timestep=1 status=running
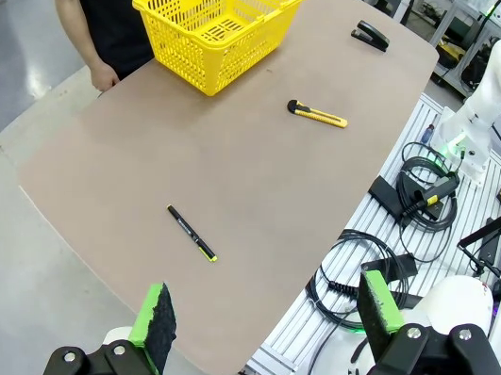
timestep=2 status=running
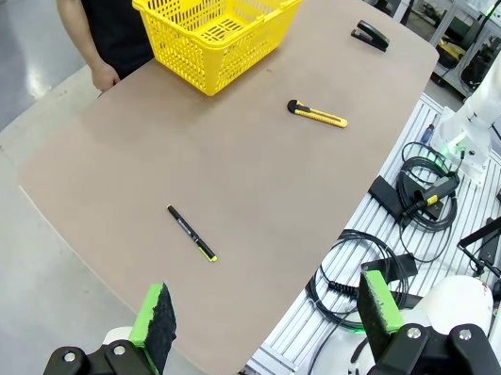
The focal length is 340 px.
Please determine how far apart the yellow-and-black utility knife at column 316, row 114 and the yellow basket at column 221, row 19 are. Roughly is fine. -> ~393 millimetres
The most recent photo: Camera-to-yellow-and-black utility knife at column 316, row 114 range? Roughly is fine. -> About 763 millimetres.
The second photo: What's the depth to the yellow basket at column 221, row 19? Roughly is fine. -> 868 millimetres.
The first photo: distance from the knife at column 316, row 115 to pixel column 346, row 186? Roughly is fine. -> 181 millimetres
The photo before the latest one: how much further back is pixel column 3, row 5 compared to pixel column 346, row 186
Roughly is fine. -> 1450 millimetres.
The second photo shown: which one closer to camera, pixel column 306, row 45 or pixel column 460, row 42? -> I'd say pixel column 306, row 45.
